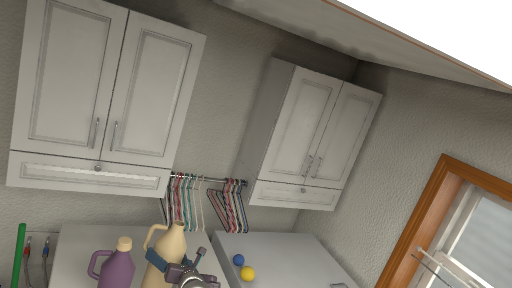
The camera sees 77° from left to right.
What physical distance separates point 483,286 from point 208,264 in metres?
1.209

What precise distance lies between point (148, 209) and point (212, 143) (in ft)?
1.731

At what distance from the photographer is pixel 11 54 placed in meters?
1.339

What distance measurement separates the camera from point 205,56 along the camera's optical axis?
165.6 centimetres

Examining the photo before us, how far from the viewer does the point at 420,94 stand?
162.5cm

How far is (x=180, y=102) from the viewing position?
1376 millimetres

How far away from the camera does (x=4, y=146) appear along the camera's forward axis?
1453mm

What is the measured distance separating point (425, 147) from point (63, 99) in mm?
1584

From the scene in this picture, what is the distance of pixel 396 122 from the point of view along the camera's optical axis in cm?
172.4

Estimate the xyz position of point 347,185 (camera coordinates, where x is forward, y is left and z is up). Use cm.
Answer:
(196.0, -55.6, -25.2)

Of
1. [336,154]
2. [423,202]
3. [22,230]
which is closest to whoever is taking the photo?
[22,230]

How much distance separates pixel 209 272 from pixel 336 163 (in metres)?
0.921

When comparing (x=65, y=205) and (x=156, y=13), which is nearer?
(x=156, y=13)

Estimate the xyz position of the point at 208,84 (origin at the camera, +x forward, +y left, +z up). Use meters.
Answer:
(1.717, 0.253, 0.317)

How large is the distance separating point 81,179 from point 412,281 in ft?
5.439

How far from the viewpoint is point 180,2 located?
1.516m

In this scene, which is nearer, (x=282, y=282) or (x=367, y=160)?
(x=282, y=282)

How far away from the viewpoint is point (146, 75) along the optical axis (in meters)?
1.282

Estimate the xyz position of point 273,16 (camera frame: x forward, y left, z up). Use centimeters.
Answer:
(135.0, -7.3, 53.3)

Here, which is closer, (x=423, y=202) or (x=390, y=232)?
(x=423, y=202)

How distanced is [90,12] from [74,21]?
0.062 metres

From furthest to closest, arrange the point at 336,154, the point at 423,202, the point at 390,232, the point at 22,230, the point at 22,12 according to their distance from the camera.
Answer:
the point at 336,154, the point at 390,232, the point at 423,202, the point at 22,12, the point at 22,230

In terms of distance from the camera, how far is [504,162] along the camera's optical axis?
4.132ft
